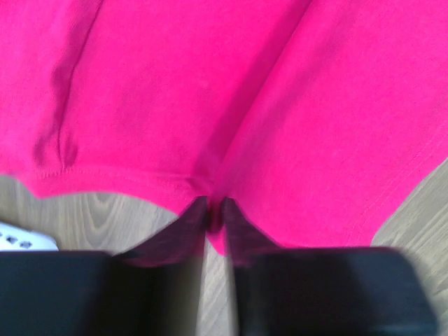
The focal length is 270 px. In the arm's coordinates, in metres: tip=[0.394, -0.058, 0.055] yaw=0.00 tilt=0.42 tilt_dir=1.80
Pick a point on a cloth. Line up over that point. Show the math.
Cloth: at (297, 108)
Spot straight below the gripper: (220, 180)
Error right in the picture ~ 0.043 m
Error up in the picture ~ 0.045 m
Picture right, in the arm's axes = (cos(yaw), sin(yaw)) = (cos(0.00), sin(0.00)) = (1.000, 0.000)
Picture up, in the arm's axes = (-sin(yaw), cos(yaw)) = (0.000, 1.000)
Move = error right * picture right + error up * picture up = 0.043 * (1.000, 0.000) + 0.045 * (0.000, 1.000) = (0.043, 0.045) m
New position = tip + move = (0.394, -0.058) + (0.043, 0.045) = (0.437, -0.013) m
Distance to move = sqrt(0.043**2 + 0.045**2) = 0.062 m
Lined up to begin with (within 0.02 m)? 0.062 >= 0.02, so no
